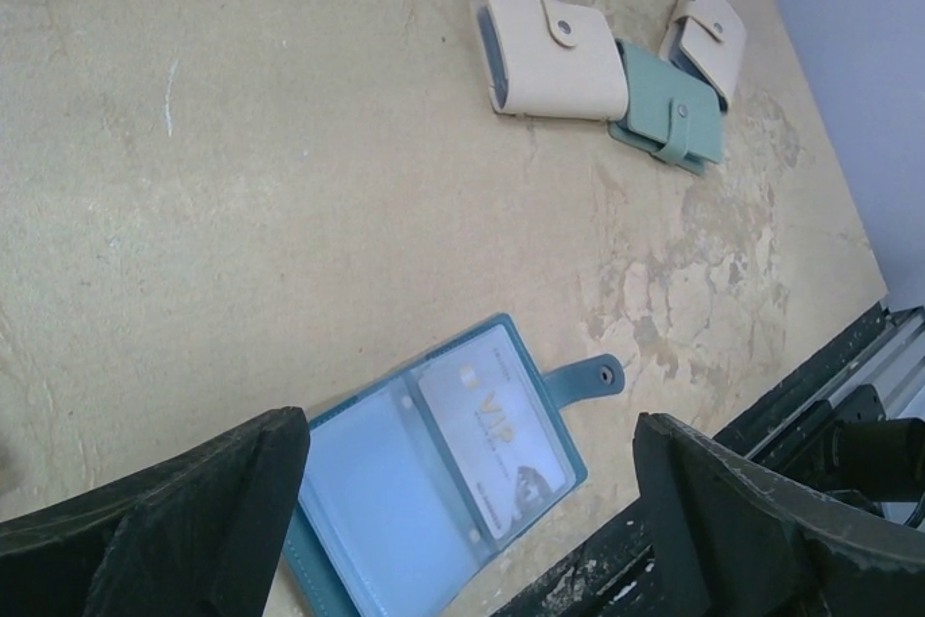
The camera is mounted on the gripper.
Viewing the camera frame correctly, on which side of the gripper is the teal wallet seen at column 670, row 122, left or right? Return JSON.
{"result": "right"}
Suppose a robot must pull the teal wallet, not push it, so it lines up with the image centre. Which side of the teal wallet should the gripper hold, left or right? Return JSON.
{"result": "left"}
